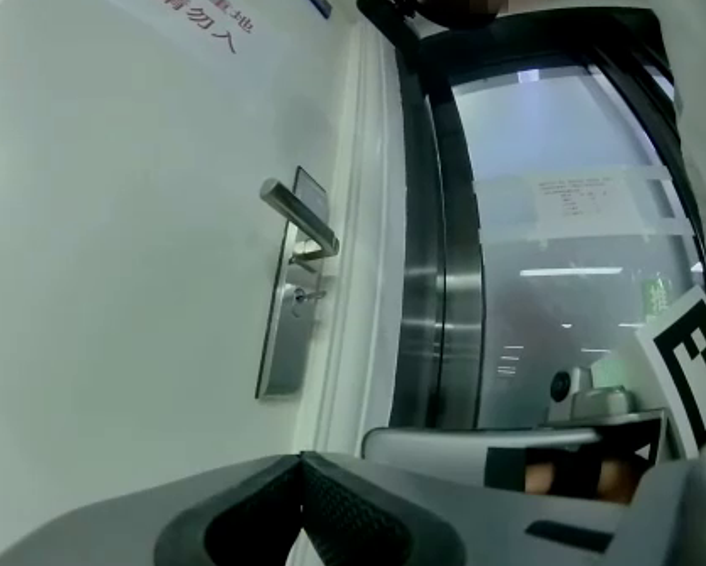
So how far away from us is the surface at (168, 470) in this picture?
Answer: The distance from the camera to the surface at (168, 470) is 14.9cm.
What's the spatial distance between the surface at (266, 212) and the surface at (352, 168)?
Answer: The distance from the surface at (266, 212) to the surface at (352, 168) is 22.1cm.
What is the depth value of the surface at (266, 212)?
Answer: The distance from the camera to the surface at (266, 212) comes out to 30.8cm.
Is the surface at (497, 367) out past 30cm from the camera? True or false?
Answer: True.
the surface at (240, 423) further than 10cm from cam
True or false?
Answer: True.
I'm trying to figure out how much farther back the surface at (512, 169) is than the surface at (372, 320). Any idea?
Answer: Depth-wise, the surface at (512, 169) exceeds the surface at (372, 320) by 34.9cm.
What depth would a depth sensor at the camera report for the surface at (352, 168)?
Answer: The estimated depth of the surface at (352, 168) from the camera is 46.1cm.
